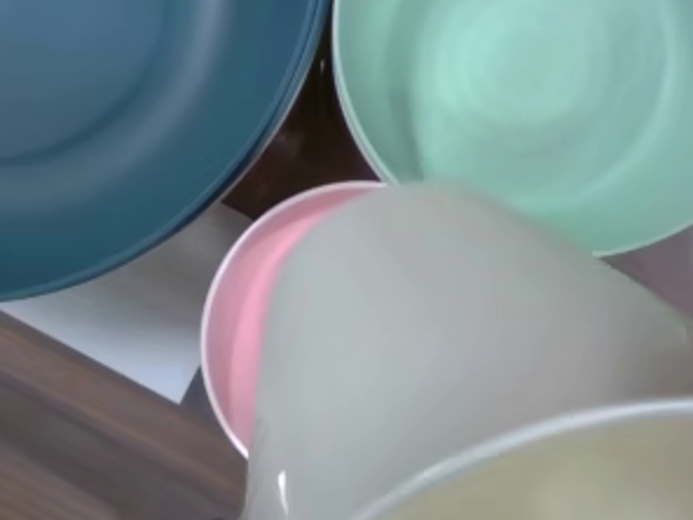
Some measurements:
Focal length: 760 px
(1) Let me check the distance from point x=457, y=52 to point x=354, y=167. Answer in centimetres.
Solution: 5.1
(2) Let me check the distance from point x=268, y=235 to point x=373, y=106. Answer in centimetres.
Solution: 6.7
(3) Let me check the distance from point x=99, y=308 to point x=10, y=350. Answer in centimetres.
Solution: 3.8
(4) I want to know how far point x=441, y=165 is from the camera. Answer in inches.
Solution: 9.7
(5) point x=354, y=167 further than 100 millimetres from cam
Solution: yes
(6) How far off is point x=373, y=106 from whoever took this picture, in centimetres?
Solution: 22.9
